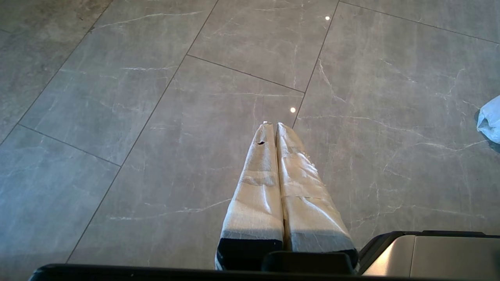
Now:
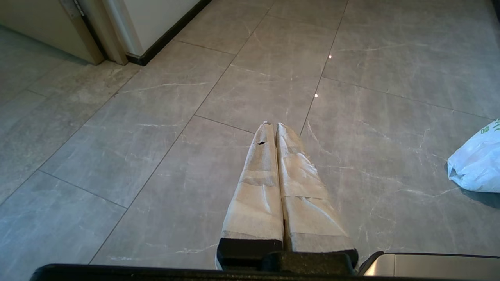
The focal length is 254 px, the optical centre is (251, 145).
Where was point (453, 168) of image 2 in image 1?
[485, 119]
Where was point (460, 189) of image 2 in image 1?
[488, 141]
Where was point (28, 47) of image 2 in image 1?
out of view
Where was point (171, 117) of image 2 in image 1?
[160, 58]
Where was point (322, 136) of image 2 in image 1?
[336, 79]
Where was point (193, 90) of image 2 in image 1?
[183, 22]
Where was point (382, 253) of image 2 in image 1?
[401, 233]
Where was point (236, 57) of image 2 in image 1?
out of view
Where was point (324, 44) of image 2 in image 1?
out of view
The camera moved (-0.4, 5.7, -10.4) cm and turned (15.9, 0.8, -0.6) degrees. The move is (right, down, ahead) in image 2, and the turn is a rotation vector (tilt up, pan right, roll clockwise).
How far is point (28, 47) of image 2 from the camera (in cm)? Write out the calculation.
In image 1: out of view, so can't triangulate
Depth by eye ≈ 130.1 cm
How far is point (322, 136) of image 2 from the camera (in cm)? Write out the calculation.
In image 1: (336, 79)
Lens distortion: small
With the camera's turn undone = (336, 79) rotated by (-15.9, -0.8, 0.6) degrees = (330, 152)
Disparity in y = 152 - 136 = 16 px
Pixels from centre = 152 - 145 = 7 px
Depth = (focal length × move down - pixels from centre × move ahead) / disparity = (254 × 5.7 - 7 × (-10.4)) / 16 = (1447.8 - (-72.8)) / 16 = 1520.6 / 16 = 95.0 cm
